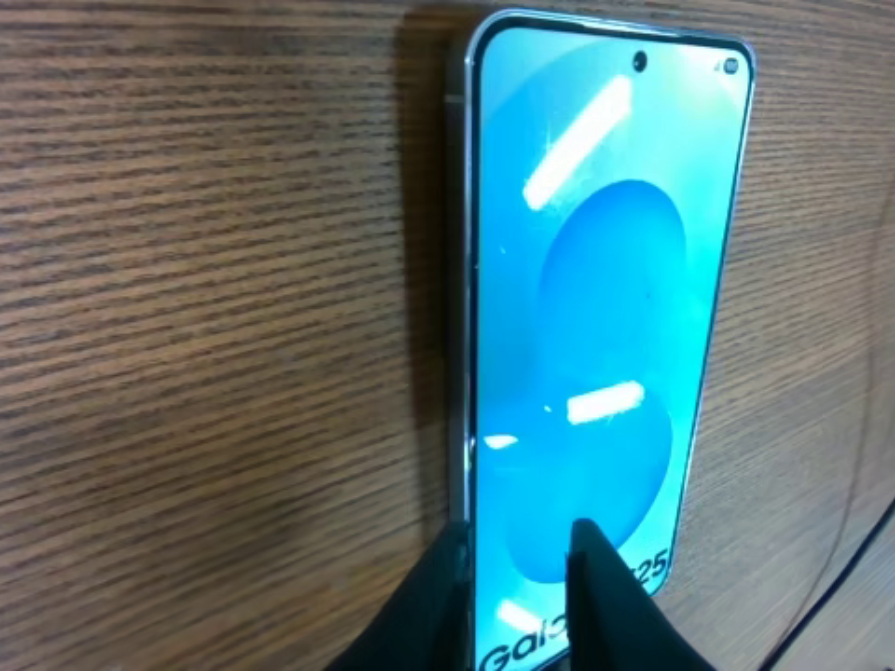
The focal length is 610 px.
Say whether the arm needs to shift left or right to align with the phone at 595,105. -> Right.
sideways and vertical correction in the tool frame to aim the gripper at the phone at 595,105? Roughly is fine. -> Right: 1 centimetre; up: 6 centimetres.
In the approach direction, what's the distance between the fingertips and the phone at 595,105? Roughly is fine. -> 4 centimetres.
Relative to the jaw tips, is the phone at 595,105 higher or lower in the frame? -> The phone at 595,105 is higher in the frame.
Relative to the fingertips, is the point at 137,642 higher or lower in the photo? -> In the photo, the point at 137,642 appears lower than the fingertips.
